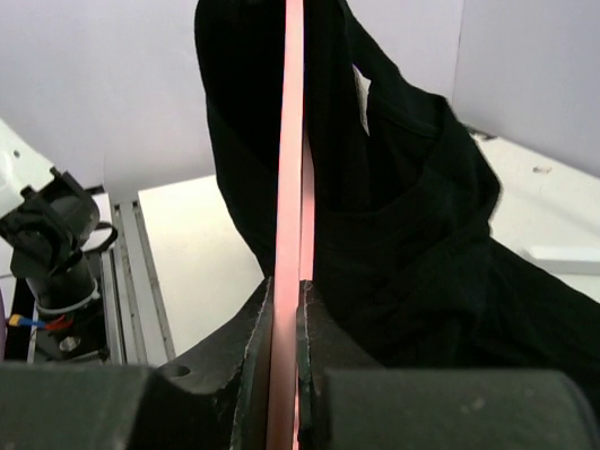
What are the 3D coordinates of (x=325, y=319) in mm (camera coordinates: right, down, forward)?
(6, 23, 105)

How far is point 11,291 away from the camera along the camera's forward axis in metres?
0.552

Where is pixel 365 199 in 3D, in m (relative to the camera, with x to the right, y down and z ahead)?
(0.035, -0.014, 0.240)

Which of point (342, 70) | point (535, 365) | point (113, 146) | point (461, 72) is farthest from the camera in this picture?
point (461, 72)

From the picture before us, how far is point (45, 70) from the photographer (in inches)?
26.44

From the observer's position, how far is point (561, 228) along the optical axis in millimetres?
592

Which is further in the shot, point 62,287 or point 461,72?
point 461,72

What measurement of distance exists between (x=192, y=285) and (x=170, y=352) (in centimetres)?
10.6

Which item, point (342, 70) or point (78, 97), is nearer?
point (342, 70)

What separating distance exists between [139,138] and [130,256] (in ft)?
0.815

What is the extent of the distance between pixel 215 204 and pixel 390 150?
50.2cm

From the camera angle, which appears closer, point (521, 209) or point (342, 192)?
point (342, 192)

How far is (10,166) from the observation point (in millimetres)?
410

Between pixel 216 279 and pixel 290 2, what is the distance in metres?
0.416

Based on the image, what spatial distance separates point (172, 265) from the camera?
57.9cm

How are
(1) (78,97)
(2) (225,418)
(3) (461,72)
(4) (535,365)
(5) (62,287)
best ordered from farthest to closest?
(3) (461,72) → (1) (78,97) → (5) (62,287) → (4) (535,365) → (2) (225,418)

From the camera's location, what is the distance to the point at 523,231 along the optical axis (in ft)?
1.953

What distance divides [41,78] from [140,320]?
427 mm

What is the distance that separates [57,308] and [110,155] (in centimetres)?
36.2

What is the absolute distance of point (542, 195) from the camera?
2.233ft

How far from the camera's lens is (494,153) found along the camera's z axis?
0.833 meters

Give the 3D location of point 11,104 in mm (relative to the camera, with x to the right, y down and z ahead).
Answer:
(-433, -181, 673)

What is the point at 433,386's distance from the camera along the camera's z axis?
0.033 meters
